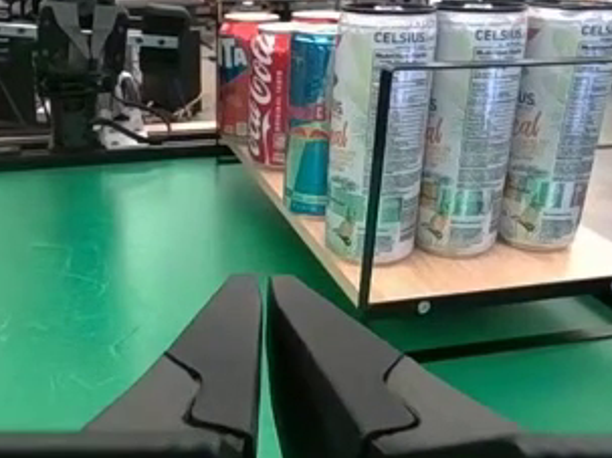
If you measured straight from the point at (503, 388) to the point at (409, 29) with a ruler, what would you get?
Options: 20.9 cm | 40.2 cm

20.9 cm

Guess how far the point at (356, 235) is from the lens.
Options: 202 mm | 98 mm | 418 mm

418 mm

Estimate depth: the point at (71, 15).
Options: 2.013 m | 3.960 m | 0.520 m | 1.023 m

0.520 m

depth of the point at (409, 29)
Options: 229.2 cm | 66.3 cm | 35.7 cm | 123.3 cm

35.7 cm

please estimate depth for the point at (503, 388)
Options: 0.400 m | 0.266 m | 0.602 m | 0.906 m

0.400 m

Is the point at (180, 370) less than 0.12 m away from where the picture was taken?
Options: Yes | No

Yes

